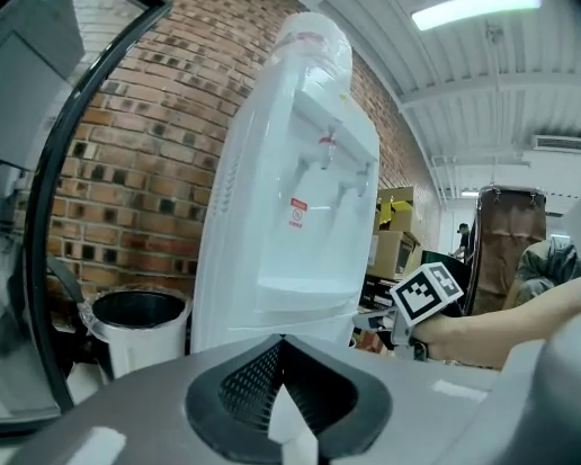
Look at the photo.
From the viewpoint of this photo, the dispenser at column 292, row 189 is 26.1cm away.
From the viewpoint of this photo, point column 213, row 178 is 54.5cm away.
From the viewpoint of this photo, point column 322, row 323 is 27.7cm away.
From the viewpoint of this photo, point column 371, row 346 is 56.3cm away.
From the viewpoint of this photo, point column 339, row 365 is 6.3cm away.
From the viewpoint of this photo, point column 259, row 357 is 7.2cm away.
